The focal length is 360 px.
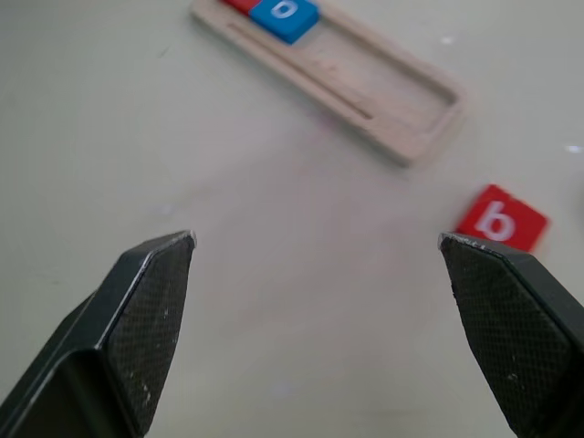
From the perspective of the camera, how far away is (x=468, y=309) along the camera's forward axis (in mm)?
87

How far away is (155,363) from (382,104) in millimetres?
180

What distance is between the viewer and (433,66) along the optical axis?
0.691ft

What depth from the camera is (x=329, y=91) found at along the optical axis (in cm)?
20.8

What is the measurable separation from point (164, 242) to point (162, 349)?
24 millimetres

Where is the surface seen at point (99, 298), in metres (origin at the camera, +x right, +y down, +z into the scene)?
(-0.033, 0.014, 0.063)

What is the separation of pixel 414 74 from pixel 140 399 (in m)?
0.212

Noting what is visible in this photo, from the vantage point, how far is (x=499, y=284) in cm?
7.3

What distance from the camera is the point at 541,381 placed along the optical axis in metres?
0.061

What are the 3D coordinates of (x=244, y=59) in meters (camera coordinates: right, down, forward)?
(-0.026, -0.096, 0.218)

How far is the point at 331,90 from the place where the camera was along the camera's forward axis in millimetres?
208

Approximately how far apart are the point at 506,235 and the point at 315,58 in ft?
0.473

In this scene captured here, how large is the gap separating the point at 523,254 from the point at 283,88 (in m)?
0.167

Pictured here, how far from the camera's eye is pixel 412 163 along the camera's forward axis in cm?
18.8

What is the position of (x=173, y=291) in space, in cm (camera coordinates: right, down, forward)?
(-2.7, 1.7, 8.5)

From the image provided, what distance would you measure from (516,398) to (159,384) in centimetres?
7.0

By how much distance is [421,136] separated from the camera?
19.4cm

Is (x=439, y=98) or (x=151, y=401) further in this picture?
(x=439, y=98)

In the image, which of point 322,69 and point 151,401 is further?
point 322,69

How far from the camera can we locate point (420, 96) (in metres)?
0.204

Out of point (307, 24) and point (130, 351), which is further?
point (307, 24)
